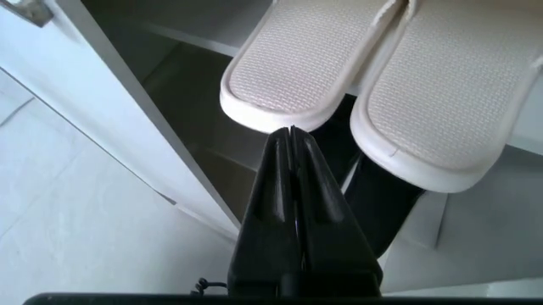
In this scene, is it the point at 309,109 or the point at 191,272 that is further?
the point at 191,272

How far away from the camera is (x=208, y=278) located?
0.663 metres

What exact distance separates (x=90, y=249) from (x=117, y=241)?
0.073m

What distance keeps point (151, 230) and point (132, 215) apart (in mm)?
77

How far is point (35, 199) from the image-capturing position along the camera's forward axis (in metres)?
0.829

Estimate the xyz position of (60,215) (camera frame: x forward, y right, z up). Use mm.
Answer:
(789, -597, -187)

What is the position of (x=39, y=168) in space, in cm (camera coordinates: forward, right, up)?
(89.1, -74.2, -5.8)

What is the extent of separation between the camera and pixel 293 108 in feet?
0.592

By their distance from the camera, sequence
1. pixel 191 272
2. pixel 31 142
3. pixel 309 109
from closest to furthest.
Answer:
1. pixel 309 109
2. pixel 191 272
3. pixel 31 142

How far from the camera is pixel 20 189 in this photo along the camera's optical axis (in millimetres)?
856

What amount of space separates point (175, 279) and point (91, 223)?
30.4cm

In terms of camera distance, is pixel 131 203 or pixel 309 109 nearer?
pixel 309 109

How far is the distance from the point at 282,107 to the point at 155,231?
2.217ft

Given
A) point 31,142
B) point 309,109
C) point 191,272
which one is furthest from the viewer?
point 31,142

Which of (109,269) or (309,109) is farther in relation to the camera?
(109,269)

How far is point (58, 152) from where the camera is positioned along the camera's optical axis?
0.917 metres

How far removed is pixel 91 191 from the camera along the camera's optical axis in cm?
82.0

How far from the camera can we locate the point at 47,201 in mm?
820

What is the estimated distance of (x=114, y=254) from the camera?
71.3cm

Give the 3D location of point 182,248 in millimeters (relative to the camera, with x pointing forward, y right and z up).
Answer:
(701, -219, -250)

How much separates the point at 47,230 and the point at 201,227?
1.465 ft

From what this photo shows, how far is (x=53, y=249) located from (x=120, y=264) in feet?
0.676

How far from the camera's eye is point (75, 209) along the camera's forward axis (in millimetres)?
792
